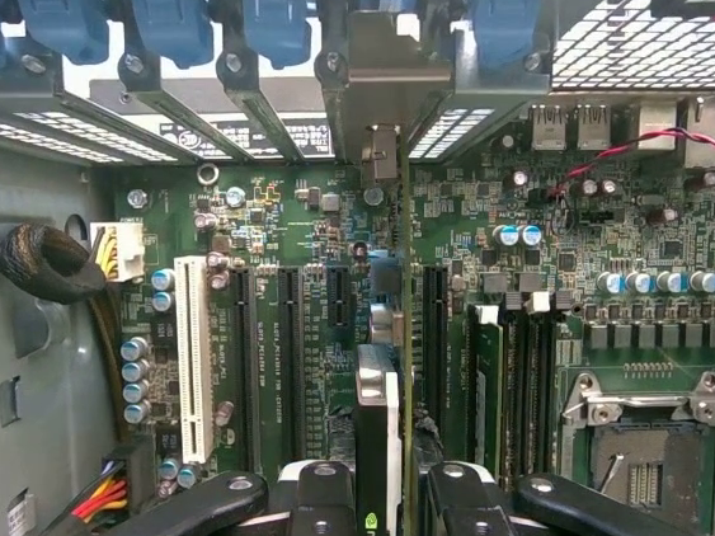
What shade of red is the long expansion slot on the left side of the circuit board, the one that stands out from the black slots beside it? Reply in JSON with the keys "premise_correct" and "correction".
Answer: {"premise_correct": false, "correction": "The long slot on the left is white, not red."}
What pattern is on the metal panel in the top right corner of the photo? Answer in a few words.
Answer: A grid of ventilation holes
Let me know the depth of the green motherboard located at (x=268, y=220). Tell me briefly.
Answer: Looks like 0.213 meters.
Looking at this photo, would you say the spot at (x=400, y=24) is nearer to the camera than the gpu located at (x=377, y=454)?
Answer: yes
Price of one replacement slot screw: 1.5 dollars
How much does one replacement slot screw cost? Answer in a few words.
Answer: 1.5 dollars
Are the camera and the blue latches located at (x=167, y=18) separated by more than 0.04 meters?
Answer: yes
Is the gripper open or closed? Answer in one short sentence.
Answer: The gripper is closed around a card.
